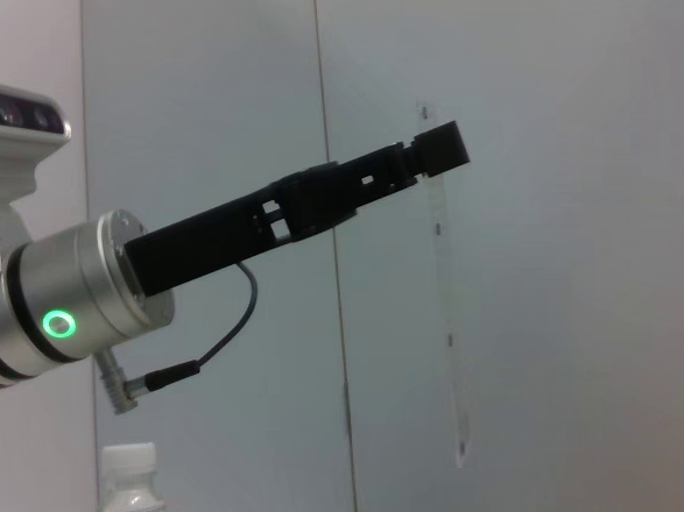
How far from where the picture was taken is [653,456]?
50.5cm

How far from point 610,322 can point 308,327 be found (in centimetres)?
29.5

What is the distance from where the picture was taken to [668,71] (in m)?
0.524

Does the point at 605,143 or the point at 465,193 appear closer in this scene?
the point at 605,143

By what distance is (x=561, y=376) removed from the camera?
0.551 metres

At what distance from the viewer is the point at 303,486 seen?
2.288ft

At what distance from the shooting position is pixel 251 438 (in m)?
0.745

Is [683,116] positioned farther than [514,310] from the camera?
No

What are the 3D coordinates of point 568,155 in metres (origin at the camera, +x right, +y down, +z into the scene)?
(0.179, -0.080, 0.564)

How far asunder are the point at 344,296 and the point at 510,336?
0.175 metres

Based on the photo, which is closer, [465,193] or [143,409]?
[465,193]

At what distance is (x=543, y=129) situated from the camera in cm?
57.8

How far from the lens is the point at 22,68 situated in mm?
919

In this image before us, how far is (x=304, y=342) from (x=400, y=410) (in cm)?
12.8

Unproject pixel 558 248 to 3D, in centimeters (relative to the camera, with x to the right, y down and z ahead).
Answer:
(17.1, -0.6, 56.1)

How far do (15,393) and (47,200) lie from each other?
0.246 meters

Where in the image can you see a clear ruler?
(448, 321)

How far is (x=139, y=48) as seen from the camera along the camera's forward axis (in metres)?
0.914
